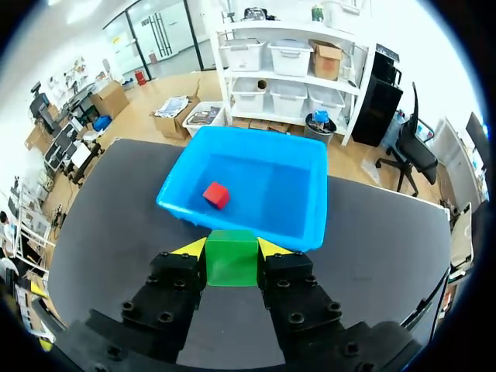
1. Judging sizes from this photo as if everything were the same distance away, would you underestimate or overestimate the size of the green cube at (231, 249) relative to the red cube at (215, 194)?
overestimate
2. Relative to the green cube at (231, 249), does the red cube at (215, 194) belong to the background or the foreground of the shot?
the background
